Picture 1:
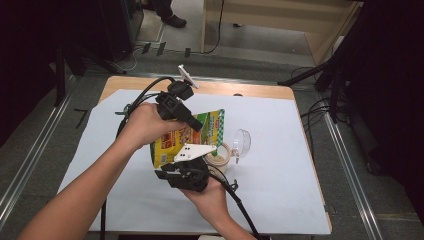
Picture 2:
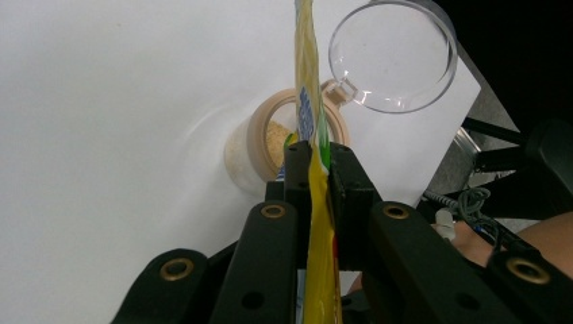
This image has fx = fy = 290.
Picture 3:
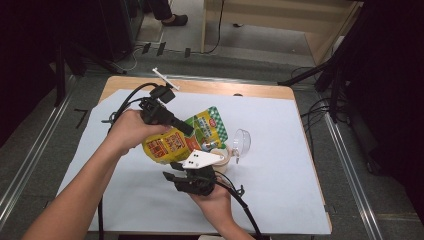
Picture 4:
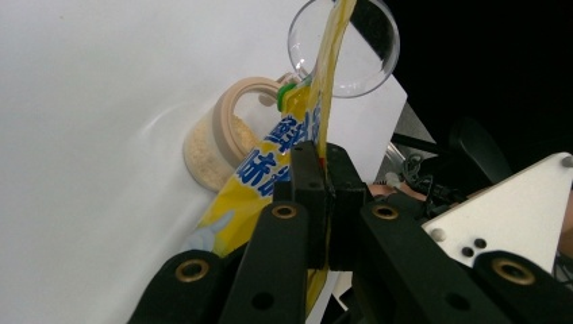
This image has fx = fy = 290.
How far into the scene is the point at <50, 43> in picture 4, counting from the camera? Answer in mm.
234 mm.

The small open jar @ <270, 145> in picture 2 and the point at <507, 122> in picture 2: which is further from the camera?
The point at <507, 122> in picture 2.

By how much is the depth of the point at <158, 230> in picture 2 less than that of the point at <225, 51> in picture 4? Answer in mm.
72 mm.

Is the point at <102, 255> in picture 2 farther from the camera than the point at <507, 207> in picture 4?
Yes.

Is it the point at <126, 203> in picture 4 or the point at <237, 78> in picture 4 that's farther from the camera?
The point at <237, 78> in picture 4.

